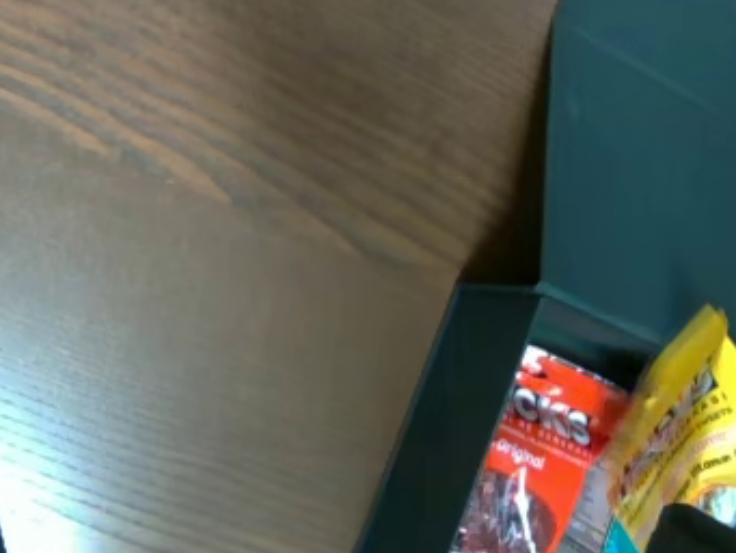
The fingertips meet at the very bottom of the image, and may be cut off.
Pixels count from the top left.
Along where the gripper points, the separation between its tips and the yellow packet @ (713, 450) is 6.2in.
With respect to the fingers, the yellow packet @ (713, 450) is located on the right.
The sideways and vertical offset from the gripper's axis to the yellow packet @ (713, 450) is 6.4in to the right and 4.4in down.
